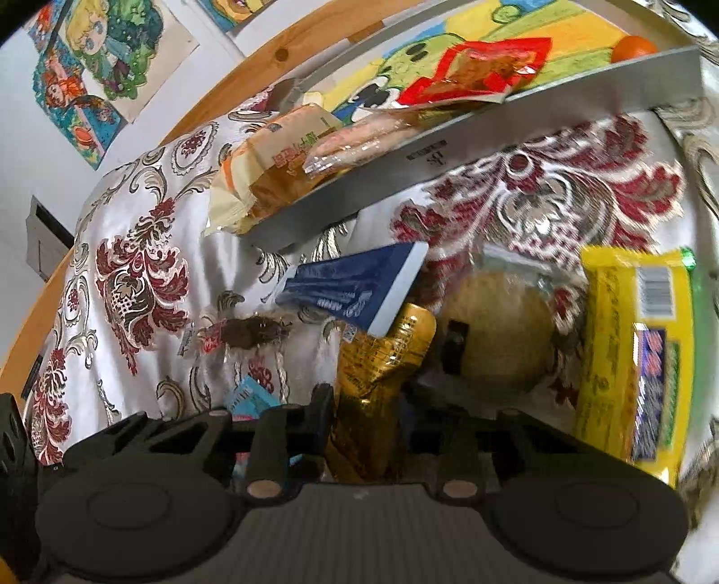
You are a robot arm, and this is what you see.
farther one between the red packet near (x=476, y=72) and the yellow packet near (x=634, y=359) = The red packet
distant one of the gold foil packet near (x=382, y=354), the navy packet near (x=359, y=287) = The navy packet
depth to the grey tray near (x=449, y=152) = 162 mm
greater camera distance (the spot at (x=274, y=427), the spot at (x=272, y=256)) = The spot at (x=272, y=256)
more remote of the spot at (x=517, y=224) and the spot at (x=150, y=379) = The spot at (x=150, y=379)
depth reading for the spot at (x=264, y=123) = 332 mm
